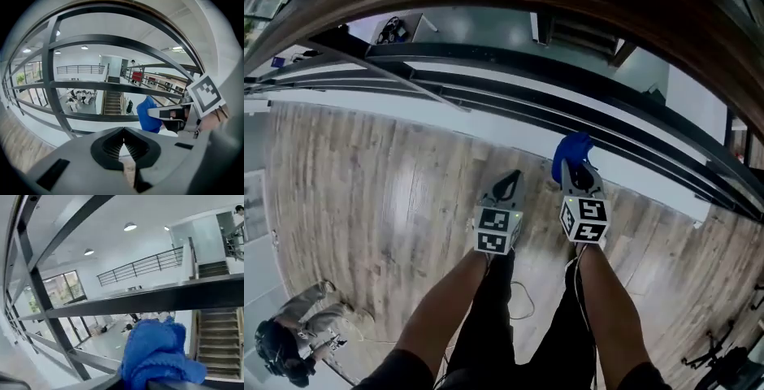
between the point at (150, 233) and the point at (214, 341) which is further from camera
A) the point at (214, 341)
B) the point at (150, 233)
B)
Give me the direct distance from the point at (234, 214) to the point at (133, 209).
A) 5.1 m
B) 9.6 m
A)
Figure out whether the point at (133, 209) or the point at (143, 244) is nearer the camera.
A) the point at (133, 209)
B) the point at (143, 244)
A)
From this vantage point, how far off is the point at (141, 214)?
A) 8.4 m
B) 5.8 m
B)
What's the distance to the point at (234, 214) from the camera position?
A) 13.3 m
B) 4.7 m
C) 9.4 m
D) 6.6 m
B)
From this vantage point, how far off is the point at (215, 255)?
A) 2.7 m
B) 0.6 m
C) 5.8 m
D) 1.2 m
C)
